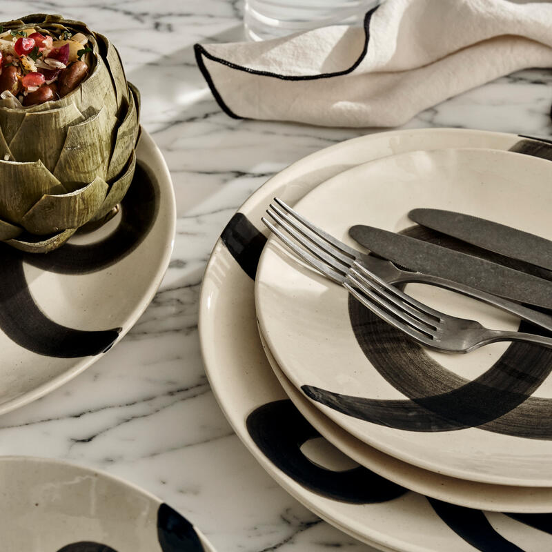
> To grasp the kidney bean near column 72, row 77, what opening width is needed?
0.4 inches.
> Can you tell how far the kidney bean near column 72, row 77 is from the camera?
17.0 inches.
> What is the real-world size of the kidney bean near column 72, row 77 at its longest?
0.7 inches.
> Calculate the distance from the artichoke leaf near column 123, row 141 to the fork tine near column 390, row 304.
5.6 inches.
